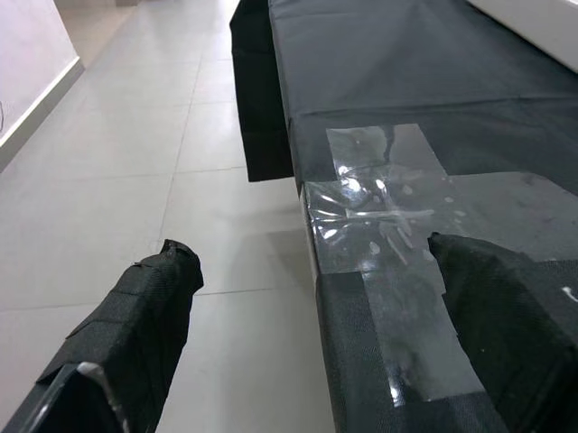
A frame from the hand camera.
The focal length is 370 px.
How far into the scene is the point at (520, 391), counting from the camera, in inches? about 2.7 in
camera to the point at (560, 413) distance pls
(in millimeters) about 61 mm
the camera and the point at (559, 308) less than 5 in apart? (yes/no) yes
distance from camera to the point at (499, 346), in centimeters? about 7.4 cm
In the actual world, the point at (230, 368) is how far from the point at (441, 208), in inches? about 27.5 in
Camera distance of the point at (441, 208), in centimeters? about 17.9 cm
